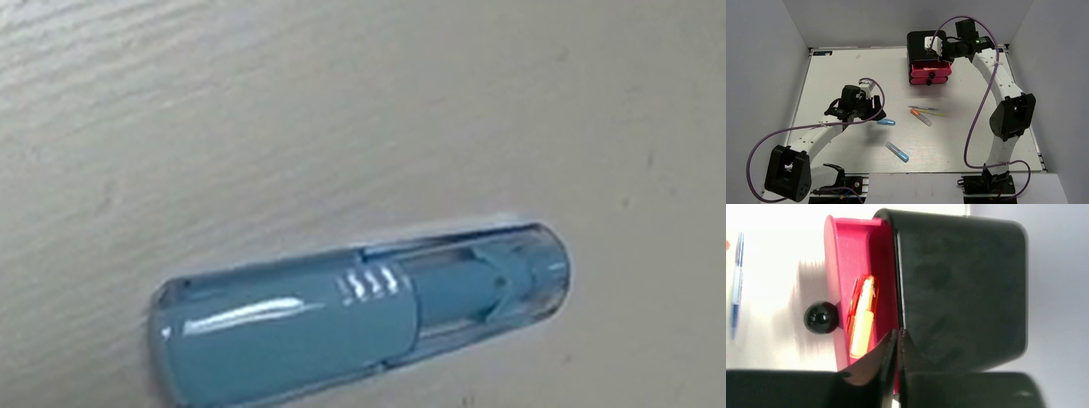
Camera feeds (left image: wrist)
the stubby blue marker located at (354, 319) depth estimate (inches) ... 8.5
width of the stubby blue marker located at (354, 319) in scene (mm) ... 25
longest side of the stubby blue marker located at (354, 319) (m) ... 0.086
